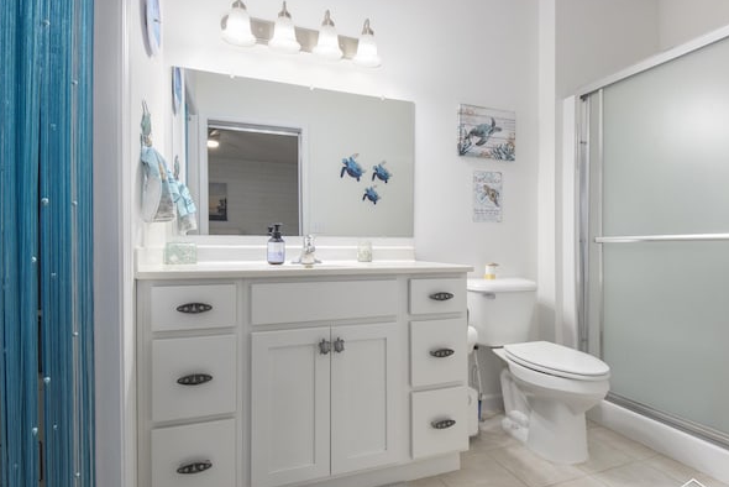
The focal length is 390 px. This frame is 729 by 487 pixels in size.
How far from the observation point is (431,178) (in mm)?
2177

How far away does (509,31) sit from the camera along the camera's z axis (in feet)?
7.78

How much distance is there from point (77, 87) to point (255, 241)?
3.44ft

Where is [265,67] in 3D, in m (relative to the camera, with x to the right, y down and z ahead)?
(-0.47, -0.84, 1.86)

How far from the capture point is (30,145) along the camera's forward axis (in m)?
0.70

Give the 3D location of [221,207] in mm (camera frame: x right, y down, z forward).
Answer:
(-657, -166, 1778)

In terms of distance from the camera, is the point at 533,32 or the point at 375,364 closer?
the point at 375,364

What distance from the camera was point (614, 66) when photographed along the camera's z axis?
8.28 feet

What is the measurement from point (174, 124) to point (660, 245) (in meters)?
2.34

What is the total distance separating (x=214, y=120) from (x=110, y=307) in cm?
106

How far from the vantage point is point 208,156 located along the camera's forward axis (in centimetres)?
176

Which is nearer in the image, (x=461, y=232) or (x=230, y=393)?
(x=230, y=393)

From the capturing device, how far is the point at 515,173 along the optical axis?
2391mm

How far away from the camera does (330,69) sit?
1971 mm

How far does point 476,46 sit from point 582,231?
1.24 metres

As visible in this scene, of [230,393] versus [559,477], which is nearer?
[230,393]

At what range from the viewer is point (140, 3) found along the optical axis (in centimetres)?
123

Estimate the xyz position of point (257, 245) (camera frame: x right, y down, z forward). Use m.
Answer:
(-0.51, 0.01, 1.83)

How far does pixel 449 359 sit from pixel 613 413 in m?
1.16

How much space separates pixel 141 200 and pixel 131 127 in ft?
0.81

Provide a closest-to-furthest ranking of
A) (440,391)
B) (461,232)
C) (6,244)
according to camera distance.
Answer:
(6,244) → (440,391) → (461,232)

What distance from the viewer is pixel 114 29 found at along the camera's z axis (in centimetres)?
99

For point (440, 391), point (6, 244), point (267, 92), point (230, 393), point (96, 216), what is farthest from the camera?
point (267, 92)
